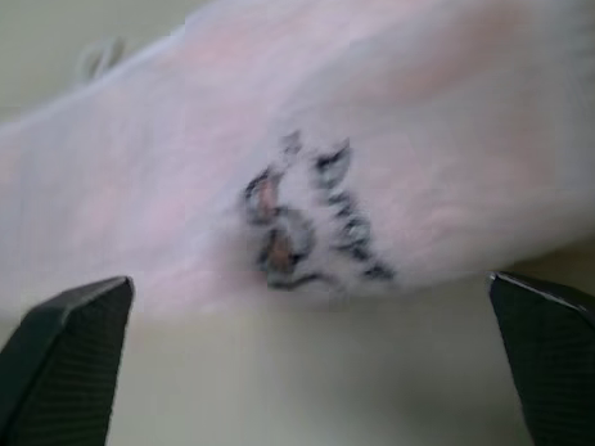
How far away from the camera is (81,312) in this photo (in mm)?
74

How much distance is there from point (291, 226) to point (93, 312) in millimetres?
50

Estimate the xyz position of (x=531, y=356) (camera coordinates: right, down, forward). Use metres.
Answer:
(0.039, 0.022, 0.086)

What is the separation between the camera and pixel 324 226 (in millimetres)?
108

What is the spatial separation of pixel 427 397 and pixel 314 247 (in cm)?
3.9

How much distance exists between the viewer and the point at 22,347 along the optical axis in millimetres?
64

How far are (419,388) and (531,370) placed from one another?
1.03 inches

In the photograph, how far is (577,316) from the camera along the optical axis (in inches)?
2.91

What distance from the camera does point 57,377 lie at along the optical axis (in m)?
0.063

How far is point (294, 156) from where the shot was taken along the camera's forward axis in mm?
113

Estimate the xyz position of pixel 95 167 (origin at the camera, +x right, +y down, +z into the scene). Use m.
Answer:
(-0.085, -0.023, 0.209)

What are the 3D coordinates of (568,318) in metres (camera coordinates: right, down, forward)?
(0.039, 0.014, 0.076)

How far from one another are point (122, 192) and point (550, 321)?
156 mm

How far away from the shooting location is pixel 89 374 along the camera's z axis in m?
0.075

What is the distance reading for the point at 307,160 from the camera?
0.112 meters

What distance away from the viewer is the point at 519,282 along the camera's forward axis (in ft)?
0.291
